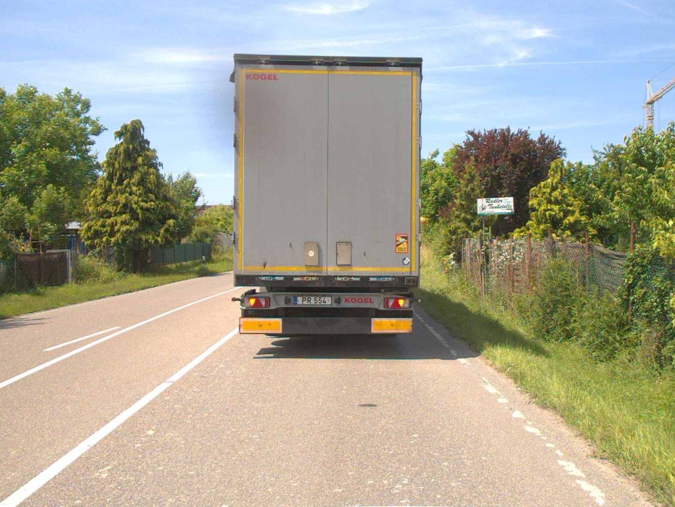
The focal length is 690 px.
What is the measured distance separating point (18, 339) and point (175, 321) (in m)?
3.09

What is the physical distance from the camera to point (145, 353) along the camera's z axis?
33.4 ft

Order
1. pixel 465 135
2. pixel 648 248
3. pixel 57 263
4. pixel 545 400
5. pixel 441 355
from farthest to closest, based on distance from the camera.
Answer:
pixel 465 135 → pixel 57 263 → pixel 441 355 → pixel 648 248 → pixel 545 400

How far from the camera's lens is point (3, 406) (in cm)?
683

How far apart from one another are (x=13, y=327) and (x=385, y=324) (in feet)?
29.5

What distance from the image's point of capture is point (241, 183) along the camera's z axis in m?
9.35

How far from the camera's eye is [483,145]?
3449 cm

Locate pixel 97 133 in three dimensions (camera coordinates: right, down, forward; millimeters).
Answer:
(-18031, -8588, 53214)

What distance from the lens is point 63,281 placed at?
2850 cm

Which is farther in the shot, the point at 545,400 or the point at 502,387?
the point at 502,387

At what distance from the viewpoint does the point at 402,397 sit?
723 centimetres

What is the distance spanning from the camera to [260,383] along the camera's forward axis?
309 inches

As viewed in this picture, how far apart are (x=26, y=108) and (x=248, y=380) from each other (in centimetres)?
4537

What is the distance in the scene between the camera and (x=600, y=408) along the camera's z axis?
6.00 meters

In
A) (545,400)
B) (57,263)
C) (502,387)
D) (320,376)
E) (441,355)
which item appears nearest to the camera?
(545,400)

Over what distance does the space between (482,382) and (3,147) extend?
46656mm

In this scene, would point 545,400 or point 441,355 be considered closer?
point 545,400

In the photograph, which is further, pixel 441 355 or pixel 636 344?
pixel 441 355

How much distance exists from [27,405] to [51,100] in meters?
45.1

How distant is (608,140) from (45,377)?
33489 millimetres

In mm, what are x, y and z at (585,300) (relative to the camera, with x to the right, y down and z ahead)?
(3924, 714, 10806)

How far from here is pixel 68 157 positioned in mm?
47297

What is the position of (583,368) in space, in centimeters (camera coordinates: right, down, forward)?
(324, 144, 901)
